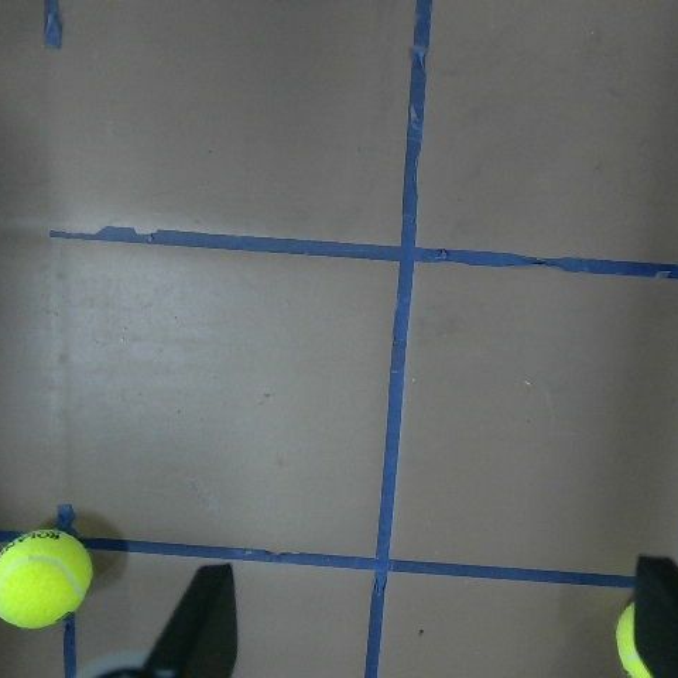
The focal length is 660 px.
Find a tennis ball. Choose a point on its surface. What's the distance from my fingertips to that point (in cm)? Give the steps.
Where the fingertips would meet: at (429, 575), depth: about 16.0 cm
Tennis ball: at (37, 579), depth: about 45.1 cm
Forward = object depth - fingertip depth = 45.1 - 16.0 = 29.1 cm
Right of the fingertips: about -24.9 cm
Down from the fingertips: about 10.8 cm
Distance = sqrt(forward^2 + right^2 + down^2) = sqrt(29.1^2 + (-24.9)^2 + 10.8^2) = 39.8 cm
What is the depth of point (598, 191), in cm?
44.5
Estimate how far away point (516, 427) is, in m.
0.481
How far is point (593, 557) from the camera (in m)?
0.501
